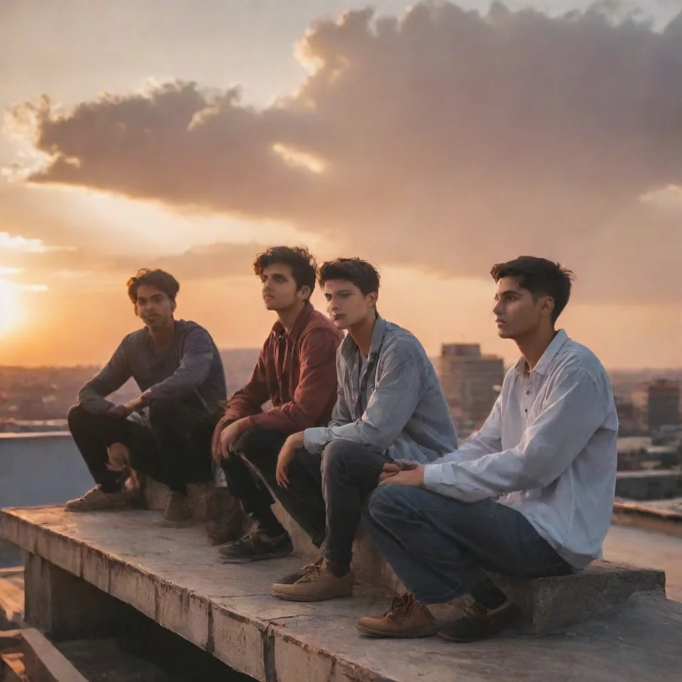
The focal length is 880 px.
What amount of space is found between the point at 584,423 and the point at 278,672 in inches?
48.4

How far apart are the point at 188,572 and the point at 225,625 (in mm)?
672

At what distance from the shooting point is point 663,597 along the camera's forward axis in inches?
123

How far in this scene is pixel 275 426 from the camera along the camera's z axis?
3.77m

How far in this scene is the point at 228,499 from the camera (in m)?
4.84

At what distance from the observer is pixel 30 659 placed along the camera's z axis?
4.79 meters

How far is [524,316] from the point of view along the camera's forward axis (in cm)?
278

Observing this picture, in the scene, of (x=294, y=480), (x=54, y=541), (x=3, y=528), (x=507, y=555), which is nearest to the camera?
(x=507, y=555)

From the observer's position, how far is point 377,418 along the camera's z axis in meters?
3.23

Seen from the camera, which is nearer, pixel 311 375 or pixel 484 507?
pixel 484 507

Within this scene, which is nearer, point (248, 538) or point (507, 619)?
point (507, 619)

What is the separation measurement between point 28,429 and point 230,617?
823cm

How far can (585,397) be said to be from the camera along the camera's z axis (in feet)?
8.57

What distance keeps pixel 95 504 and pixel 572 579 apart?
3617mm

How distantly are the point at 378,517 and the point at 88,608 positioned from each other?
3.16 meters

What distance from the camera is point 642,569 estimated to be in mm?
3076

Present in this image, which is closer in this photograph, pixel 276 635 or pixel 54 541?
pixel 276 635

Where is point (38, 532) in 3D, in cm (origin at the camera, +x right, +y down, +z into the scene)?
(-175, 111, 510)

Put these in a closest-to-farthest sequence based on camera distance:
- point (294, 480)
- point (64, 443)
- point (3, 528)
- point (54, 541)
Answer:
point (294, 480), point (54, 541), point (3, 528), point (64, 443)

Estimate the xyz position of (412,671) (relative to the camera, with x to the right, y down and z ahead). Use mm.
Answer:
(191, 879, 2352)

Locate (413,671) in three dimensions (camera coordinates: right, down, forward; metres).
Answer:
(0.19, 0.88, 2.35)

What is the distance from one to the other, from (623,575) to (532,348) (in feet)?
2.79

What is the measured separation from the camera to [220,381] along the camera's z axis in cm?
515
